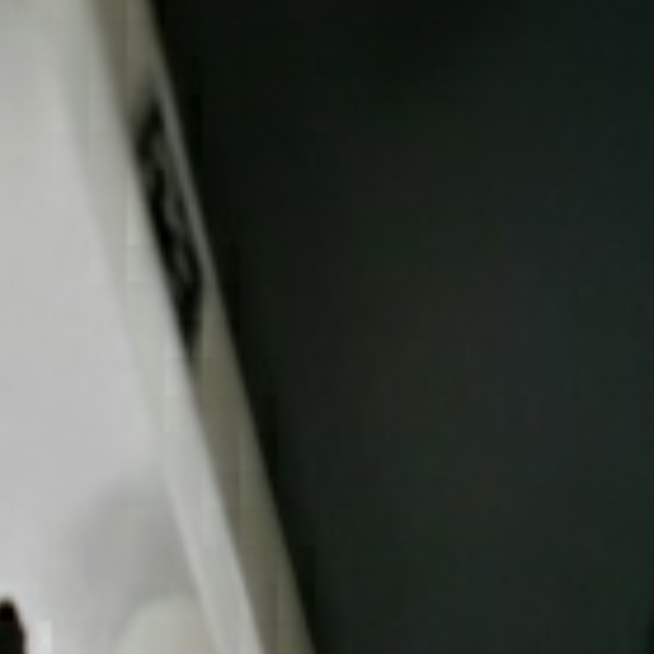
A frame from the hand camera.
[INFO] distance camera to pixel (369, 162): 5 inches
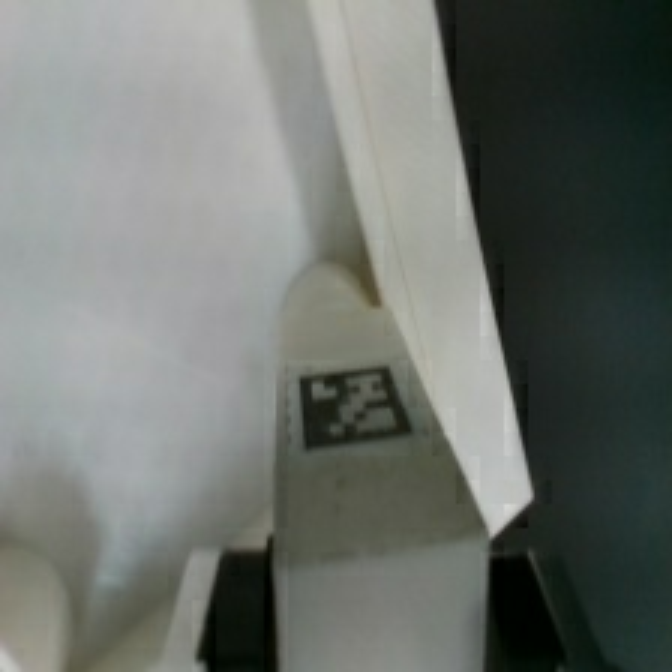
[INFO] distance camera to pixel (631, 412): 7 inches
